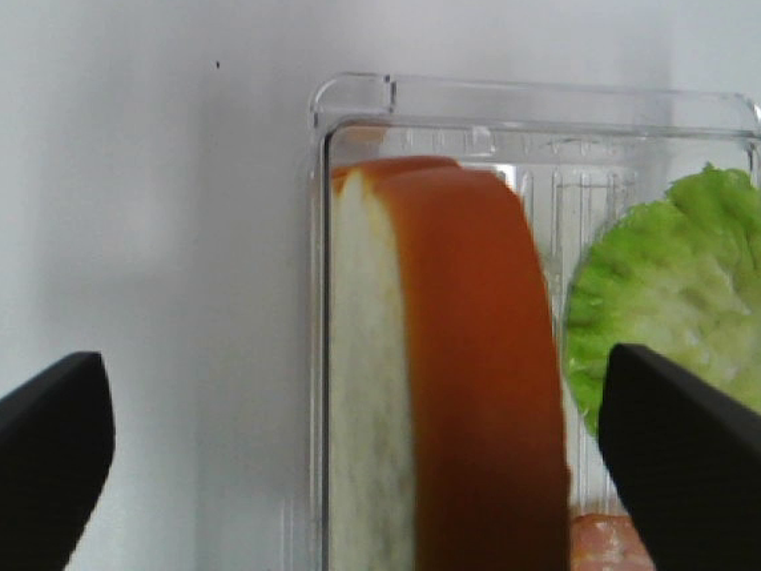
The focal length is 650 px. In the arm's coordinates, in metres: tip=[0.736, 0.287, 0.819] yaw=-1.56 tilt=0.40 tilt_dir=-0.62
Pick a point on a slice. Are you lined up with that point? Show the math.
Slice: pixel (447, 471)
Going straight down, the gripper lands at: (354, 395)
Gap right in the image ≈ 0.000 m
Gap up in the image ≈ 0.003 m
Image right, in the arm's axes = (cos(yaw), sin(yaw)) = (cos(-1.56), sin(-1.56)) = (0.011, -1.000)
Image up, in the arm's axes = (-sin(yaw), cos(yaw)) = (1.000, 0.011)
Move = gap right × image right + gap up × image up = 0.000 × (0.011, -1.000) + 0.003 × (1.000, 0.011) = (0.003, 0.000) m
New position = tip + move = (0.736, 0.287) + (0.003, 0.000) = (0.739, 0.287) m
Distance to move = √(0.003² + 0.000²) = 0.003 m
Lined up (within 0.02 m)? 0.003 < 0.02, so yes
